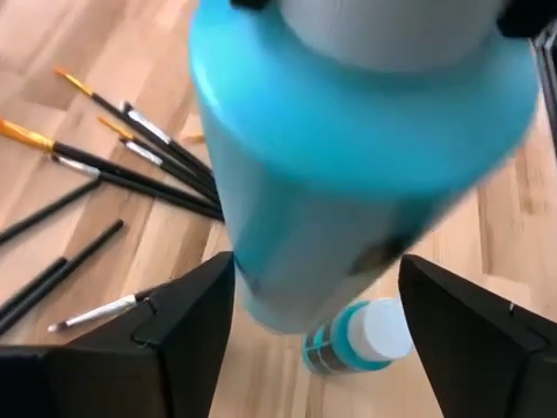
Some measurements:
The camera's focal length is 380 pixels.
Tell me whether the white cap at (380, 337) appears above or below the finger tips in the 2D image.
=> The white cap at (380, 337) appears below the finger tips in the 2D image.
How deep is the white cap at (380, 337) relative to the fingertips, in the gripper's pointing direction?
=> 4.0 cm in the pointing direction.
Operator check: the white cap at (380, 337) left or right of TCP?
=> Right, judging by the image.
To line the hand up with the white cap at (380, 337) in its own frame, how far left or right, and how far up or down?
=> It's 3.1 cm to the right and 5.3 cm down in the gripper's frame.
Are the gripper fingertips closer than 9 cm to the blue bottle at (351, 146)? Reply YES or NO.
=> YES
